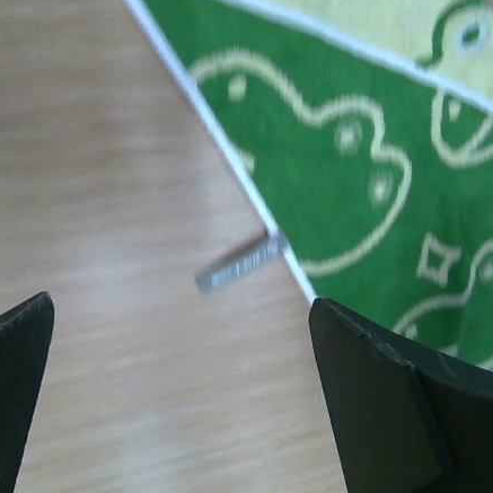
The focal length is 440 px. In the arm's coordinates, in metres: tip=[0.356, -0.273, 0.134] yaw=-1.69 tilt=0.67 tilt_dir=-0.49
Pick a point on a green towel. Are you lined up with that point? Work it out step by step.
Green towel: at (412, 201)
Going straight down, the gripper lands at: (131, 232)
Offset right in the picture ≈ 0.196 m
Offset up in the picture ≈ 0.011 m
Picture right, in the arm's axes = (cos(yaw), sin(yaw)) = (cos(-1.69), sin(-1.69)) = (-0.119, -0.993)
Picture up, in the arm's axes = (-sin(yaw), cos(yaw)) = (0.993, -0.119)
Move = offset right × picture right + offset up × picture up = 0.196 × (-0.119, -0.993) + 0.011 × (0.993, -0.119) = (-0.012, -0.196) m
New position = tip + move = (0.356, -0.273) + (-0.012, -0.196) = (0.344, -0.469) m
Distance to move = √((-0.012)² + (-0.196)²) = 0.196 m
Lined up (within 0.02 m)? 0.196 ≥ 0.02, so no
